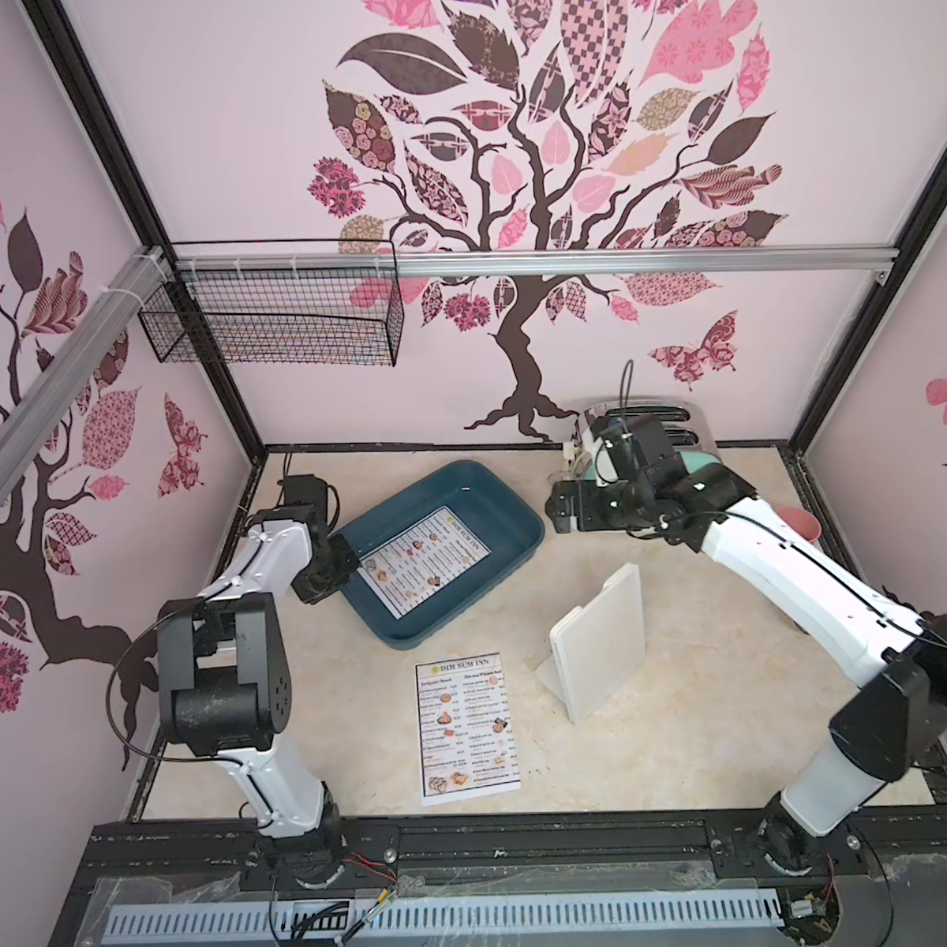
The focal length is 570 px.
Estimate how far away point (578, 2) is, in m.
0.709
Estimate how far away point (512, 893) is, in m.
0.726
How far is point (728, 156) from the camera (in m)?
0.843
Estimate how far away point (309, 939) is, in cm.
70.0
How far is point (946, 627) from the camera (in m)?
0.456
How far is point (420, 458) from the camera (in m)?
1.232
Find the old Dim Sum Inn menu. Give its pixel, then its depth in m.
(465, 720), 0.871 m
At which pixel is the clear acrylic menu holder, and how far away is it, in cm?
(597, 647), 76.6 cm
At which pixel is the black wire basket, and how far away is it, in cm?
(268, 303), 96.7 cm
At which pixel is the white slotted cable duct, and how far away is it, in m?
(766, 906), 0.719 m
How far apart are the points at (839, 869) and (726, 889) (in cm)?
14.7
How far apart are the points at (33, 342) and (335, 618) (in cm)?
54.6
